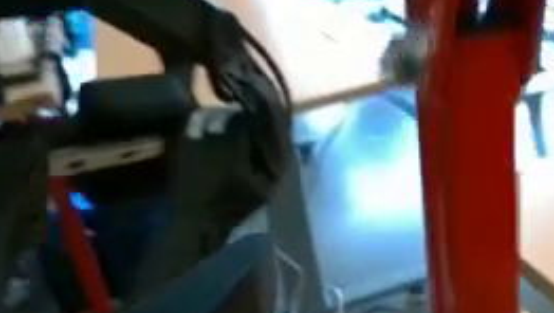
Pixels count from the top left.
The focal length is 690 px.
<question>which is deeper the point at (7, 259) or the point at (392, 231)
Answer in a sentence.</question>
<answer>I'd go with the point at (392, 231).</answer>
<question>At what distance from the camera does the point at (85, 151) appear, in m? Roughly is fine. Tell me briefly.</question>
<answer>Close to 0.29 m.</answer>
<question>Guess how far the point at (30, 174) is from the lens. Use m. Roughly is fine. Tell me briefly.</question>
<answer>Estimated at 0.27 m.</answer>
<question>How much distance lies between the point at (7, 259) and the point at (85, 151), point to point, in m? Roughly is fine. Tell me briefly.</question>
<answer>Straight line: 0.05 m.</answer>
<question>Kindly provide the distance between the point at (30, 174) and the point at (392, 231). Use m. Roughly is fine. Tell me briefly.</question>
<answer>Close to 1.99 m.</answer>
